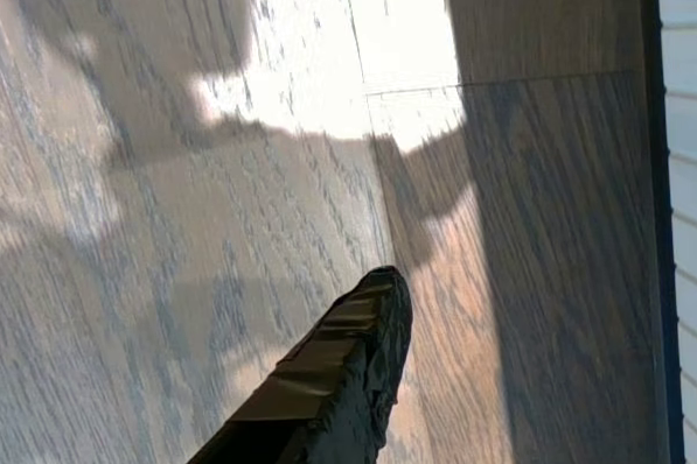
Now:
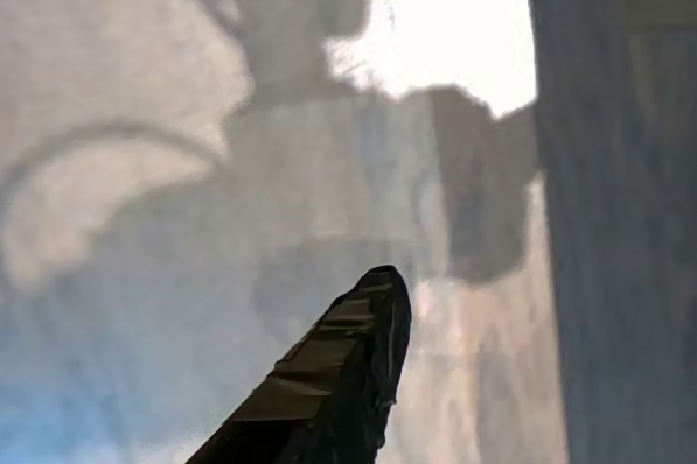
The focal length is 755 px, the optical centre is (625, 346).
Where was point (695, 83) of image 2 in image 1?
[470, 144]
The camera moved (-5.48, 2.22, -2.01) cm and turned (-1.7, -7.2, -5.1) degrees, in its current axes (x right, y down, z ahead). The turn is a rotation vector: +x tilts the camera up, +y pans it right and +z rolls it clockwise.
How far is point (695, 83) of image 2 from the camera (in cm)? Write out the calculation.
Match in image 1: (470, 144)
Lens distortion: small
With the camera's turn undone = (470, 144) rotated by (1.7, 7.2, 5.1) degrees = (585, 115)
Disparity in x = 585 - 695 = -110 px
Pixels from centre = 585 - 625 = -40 px
Depth = (focal length * move right - pixels from centre * move ahead) / disparity = (755 * (-5.48) - (-40) * (-2.01)) / (-110) = (-4137.4 - 80.4) / (-110) = -4217.8 / (-110) = 38.3 cm
